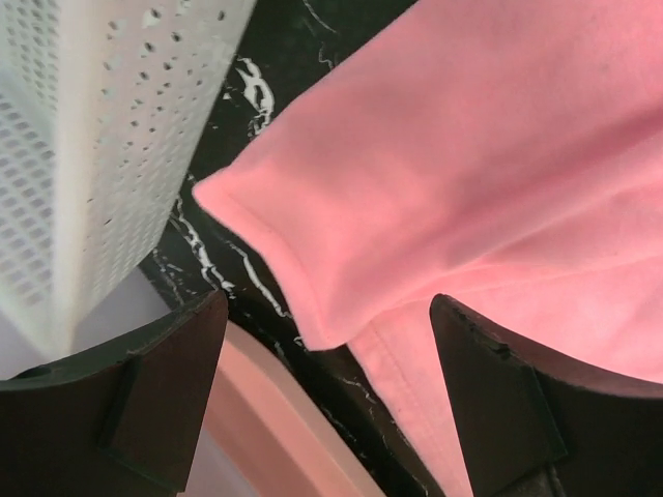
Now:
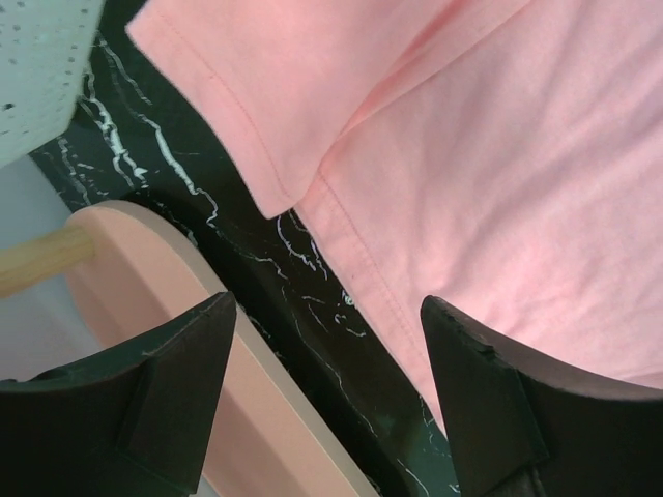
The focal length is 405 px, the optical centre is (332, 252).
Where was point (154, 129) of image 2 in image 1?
[242, 257]
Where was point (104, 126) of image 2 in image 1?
[192, 242]
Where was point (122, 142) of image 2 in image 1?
[210, 258]
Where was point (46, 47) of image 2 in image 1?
[145, 210]
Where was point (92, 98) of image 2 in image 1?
[181, 218]
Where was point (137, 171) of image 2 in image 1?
[224, 284]
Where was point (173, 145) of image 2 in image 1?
[260, 272]
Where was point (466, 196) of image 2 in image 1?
hidden
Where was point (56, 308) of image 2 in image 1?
hidden
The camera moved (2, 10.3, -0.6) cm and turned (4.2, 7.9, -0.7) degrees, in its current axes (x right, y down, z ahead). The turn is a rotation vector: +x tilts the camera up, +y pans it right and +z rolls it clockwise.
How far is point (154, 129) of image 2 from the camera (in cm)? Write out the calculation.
Match in image 1: (242, 257)
Lens distortion: small
Without the rotation = (242, 257) rotated by (-4.2, -7.9, 0.7) degrees = (180, 286)
Disparity in y = 286 - 129 = 157 px
Pixels from centre = 286 - 252 = 34 px
Depth = (focal length · move down - pixels from centre · move ahead) / disparity = (405 · 10.3 - 34 · (-0.6)) / 157 = (4171.5 - (-20.4)) / 157 = 4191.9 / 157 = 26.7 cm
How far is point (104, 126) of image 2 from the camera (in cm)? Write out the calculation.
Match in image 1: (192, 242)
Lens distortion: small
Without the rotation = (192, 242) rotated by (-4.2, -7.9, 0.7) degrees = (126, 270)
Disparity in y = 270 - 126 = 144 px
Pixels from centre = 270 - 252 = 18 px
Depth = (focal length · move down - pixels from centre · move ahead) / disparity = (405 · 10.3 - 18 · (-0.6)) / 144 = (4171.5 - (-10.8)) / 144 = 4182.3 / 144 = 29.0 cm
